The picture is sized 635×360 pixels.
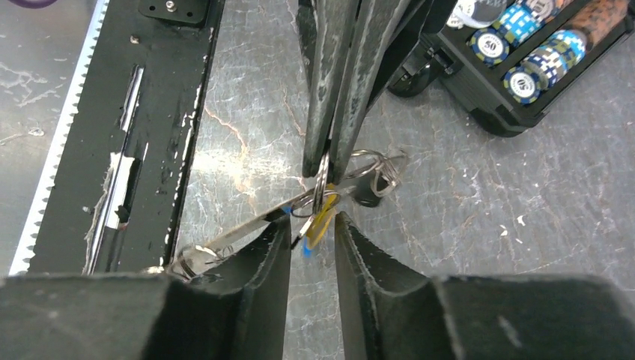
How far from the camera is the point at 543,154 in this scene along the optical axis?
36.5cm

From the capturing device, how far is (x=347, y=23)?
0.272 feet

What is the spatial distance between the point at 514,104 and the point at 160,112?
0.352 metres

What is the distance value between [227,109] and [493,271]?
1.058ft

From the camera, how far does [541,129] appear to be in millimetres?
372

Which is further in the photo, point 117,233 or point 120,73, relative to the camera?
point 120,73

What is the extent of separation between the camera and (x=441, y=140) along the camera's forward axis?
0.356m

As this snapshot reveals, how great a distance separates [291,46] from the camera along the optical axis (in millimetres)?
364

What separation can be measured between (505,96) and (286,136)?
0.719 ft

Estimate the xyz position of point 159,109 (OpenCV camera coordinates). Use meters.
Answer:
(-0.161, -0.074, 0.330)

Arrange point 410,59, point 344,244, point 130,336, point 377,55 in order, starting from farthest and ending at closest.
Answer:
point 410,59
point 344,244
point 377,55
point 130,336

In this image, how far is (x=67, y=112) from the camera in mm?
319

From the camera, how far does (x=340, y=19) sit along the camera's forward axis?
0.271 feet

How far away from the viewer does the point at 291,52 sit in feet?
1.189

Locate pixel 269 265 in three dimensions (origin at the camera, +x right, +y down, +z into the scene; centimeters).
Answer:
(-1.2, 2.2, 8.6)

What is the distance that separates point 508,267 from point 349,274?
0.313 metres

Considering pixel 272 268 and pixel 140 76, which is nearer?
pixel 272 268

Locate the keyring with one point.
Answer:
[323,178]
